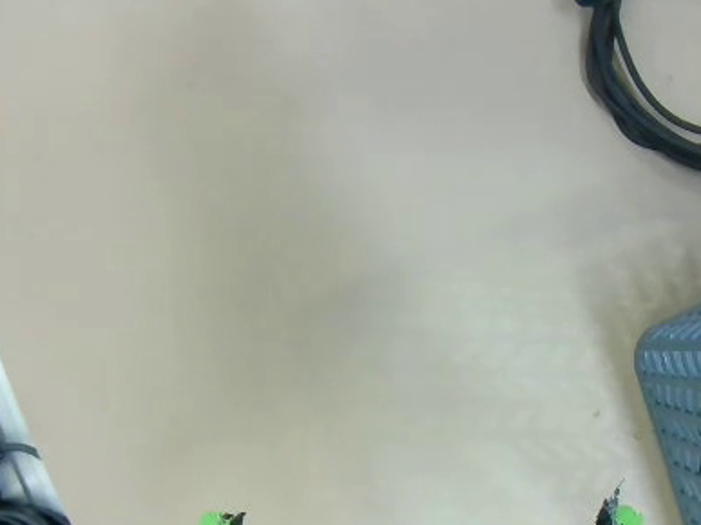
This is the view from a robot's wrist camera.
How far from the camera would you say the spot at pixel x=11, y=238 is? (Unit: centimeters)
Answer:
roughly 32.3 cm
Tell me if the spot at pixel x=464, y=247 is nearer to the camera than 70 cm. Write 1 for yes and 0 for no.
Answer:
1
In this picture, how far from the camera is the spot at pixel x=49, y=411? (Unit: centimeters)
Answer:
roughly 31.5 cm
